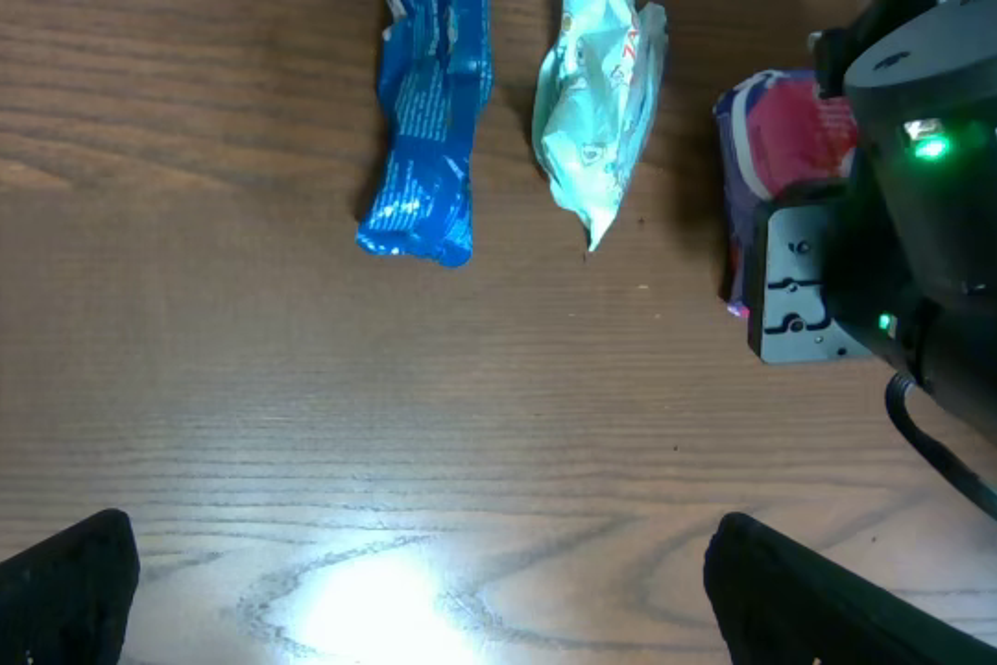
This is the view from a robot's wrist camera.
1. Where is the blue packet at pixel (x=436, y=52) relative to my fingertips, in my own frame? In m, please. Positive means right and up and forward.
(0.008, 0.067, 0.234)
